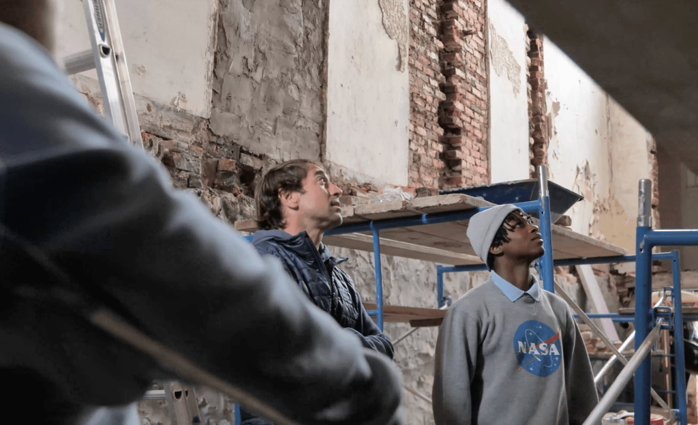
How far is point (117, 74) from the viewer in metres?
1.85

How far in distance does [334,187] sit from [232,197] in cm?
149

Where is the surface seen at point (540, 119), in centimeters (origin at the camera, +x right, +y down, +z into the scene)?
(233, -114, 768)

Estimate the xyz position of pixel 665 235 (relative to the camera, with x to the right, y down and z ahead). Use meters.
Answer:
(0.86, 0.06, 1.71)

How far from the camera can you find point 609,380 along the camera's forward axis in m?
6.42

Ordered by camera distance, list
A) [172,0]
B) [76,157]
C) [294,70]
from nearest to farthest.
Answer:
1. [76,157]
2. [172,0]
3. [294,70]

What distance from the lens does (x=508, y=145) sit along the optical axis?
6.89 m

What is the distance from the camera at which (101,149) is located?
35 centimetres

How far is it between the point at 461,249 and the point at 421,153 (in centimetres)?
177

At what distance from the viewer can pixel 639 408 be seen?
71.9 inches

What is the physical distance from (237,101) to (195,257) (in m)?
3.81

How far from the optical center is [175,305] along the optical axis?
36 cm

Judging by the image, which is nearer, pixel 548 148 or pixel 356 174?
pixel 356 174

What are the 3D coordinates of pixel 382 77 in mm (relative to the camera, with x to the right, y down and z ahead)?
(283, -1133, 5293)

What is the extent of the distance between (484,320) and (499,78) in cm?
512

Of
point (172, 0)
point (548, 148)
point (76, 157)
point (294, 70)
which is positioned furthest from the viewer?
point (548, 148)

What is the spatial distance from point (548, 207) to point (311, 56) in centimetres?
229

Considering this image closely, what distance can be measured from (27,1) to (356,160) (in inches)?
178

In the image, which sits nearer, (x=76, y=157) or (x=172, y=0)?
(x=76, y=157)

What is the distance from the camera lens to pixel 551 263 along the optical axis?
310cm

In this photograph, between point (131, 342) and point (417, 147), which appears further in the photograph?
point (417, 147)

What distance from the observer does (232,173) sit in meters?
3.92

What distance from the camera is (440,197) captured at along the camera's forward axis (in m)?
2.73
